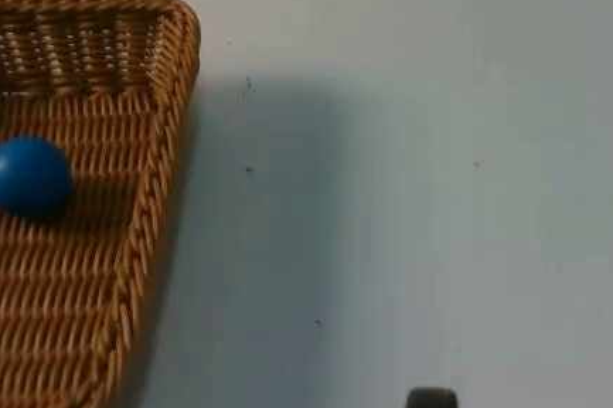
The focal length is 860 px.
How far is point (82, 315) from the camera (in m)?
0.451
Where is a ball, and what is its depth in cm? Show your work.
Position in the image: (30, 174)
Edges: (29, 138), (29, 221)
Size in the image = 221 - 138 = 83 px
Actual size ~ 4.7 cm
Depth = focal length * actual size / size in the image = 860 * 4.7 / 83 = 48.7 cm
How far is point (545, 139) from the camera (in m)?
0.540
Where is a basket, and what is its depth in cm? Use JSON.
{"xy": [166, 167], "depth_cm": 44.6}
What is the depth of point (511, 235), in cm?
49.0
